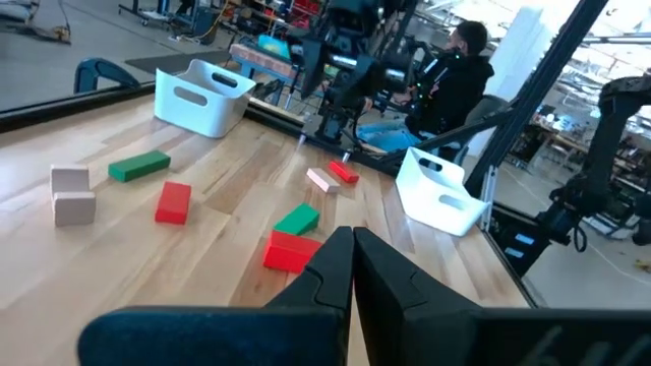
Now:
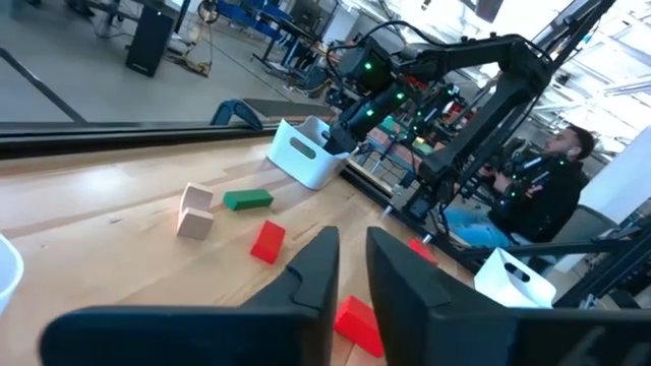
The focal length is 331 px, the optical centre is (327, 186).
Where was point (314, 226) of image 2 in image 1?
[225, 174]
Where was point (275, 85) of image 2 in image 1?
[158, 39]
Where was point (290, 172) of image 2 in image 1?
[185, 126]
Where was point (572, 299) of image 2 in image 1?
[477, 174]
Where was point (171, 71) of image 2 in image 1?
[17, 45]
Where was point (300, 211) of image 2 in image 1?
[206, 164]
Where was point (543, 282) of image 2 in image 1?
[454, 167]
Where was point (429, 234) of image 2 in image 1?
[347, 152]
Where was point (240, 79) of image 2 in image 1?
[113, 39]
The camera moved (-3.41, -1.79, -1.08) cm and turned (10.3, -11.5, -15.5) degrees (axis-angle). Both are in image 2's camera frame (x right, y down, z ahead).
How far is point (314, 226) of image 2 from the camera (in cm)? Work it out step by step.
Match in image 1: (225, 174)
Lens distortion: small
With the camera's turn undone = (225, 174) rotated by (-10.3, 11.5, 15.5) degrees = (292, 215)
Disparity in x = 292 - 314 = -22 px
Pixels from centre = 292 - 327 = -35 px
Depth = (focal length * move right - pixels from centre * move ahead) / disparity = (331 * (-3.41) - (-35) * (-1.08)) / (-22) = (-1128.71 - 37.8) / (-22) = -1166.51 / (-22) = 53.0 cm
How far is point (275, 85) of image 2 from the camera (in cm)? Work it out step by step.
Match in image 1: (158, 39)
Lens distortion: small
With the camera's turn undone = (158, 39) rotated by (-10.3, 11.5, 15.5) degrees = (273, 86)
Disparity in x = 273 - 275 = -2 px, too small to triangulate
Depth ~ 533.3 cm
